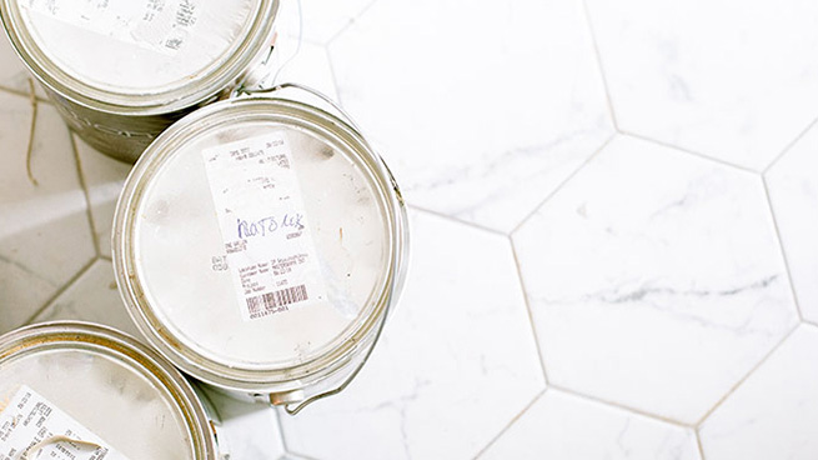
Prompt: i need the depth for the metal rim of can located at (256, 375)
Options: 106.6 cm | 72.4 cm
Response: 72.4 cm

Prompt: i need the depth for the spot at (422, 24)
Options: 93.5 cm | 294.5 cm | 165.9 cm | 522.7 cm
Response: 93.5 cm

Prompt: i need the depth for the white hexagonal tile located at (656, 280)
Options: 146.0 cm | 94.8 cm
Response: 94.8 cm

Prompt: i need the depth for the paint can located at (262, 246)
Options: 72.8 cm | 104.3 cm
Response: 72.8 cm

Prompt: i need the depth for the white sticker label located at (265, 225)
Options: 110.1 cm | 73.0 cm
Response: 73.0 cm

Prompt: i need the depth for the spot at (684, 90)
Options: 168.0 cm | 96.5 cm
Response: 96.5 cm

